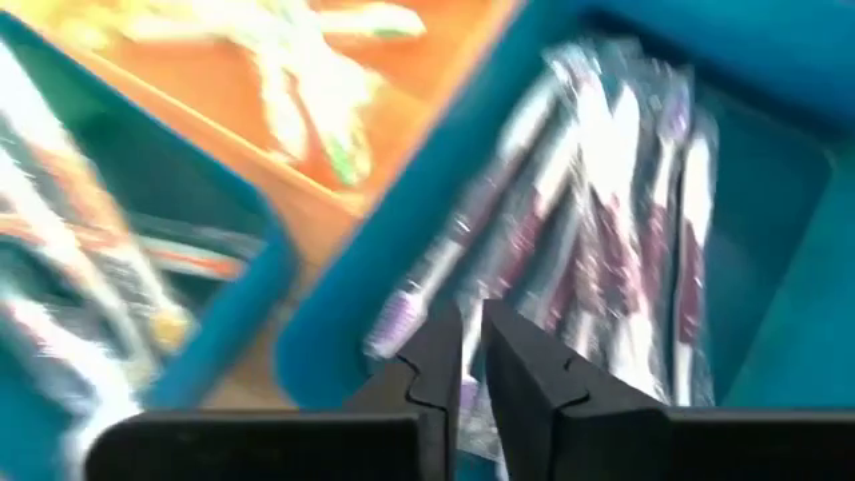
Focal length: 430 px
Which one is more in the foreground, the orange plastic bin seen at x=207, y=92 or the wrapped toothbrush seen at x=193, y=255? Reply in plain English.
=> The orange plastic bin seen at x=207, y=92 and the wrapped toothbrush seen at x=193, y=255 differ in depth, and the closer of them is the wrapped toothbrush.
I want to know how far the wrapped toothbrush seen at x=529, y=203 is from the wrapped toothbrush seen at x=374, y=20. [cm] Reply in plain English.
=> The wrapped toothbrush seen at x=529, y=203 and the wrapped toothbrush seen at x=374, y=20 sit about 13.9 centimeters from each other.
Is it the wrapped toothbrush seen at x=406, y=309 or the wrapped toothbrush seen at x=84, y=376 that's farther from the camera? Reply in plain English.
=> Between the wrapped toothbrush seen at x=406, y=309 and the wrapped toothbrush seen at x=84, y=376, the object deeper in the scene is the wrapped toothbrush seen at x=406, y=309.
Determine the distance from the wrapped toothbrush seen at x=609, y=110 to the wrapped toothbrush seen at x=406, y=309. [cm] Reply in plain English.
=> In the real scene, the wrapped toothbrush seen at x=609, y=110 and the wrapped toothbrush seen at x=406, y=309 are separated by 13.9 centimeters, point to point.
